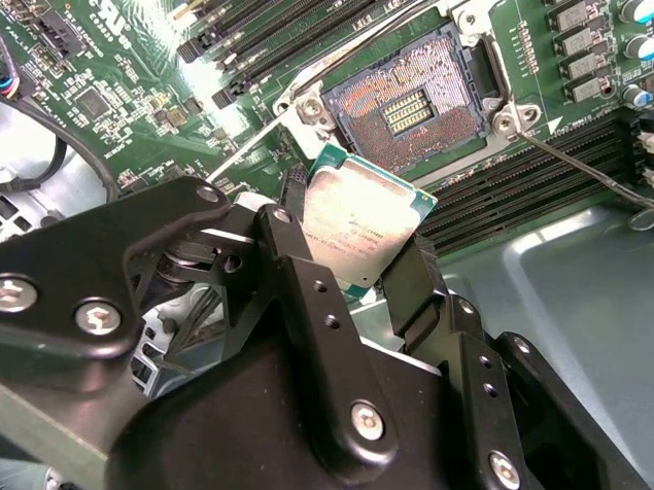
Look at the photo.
- the depth at pixel 403,223?
(1) 0.057 m (2) 0.036 m (3) 0.092 m (4) 0.148 m
- 4
- the depth at pixel 500,214?
(1) 0.376 m (2) 0.211 m (3) 0.118 m
- 2
- the depth at pixel 214,60?
(1) 0.167 m (2) 0.105 m
- 1
- the depth at pixel 146,140?
(1) 0.190 m (2) 0.288 m
- 1
- the depth at pixel 618,414?
(1) 0.141 m (2) 0.088 m
- 1
- the depth at pixel 270,186?
(1) 0.144 m (2) 0.204 m (3) 0.288 m
- 2
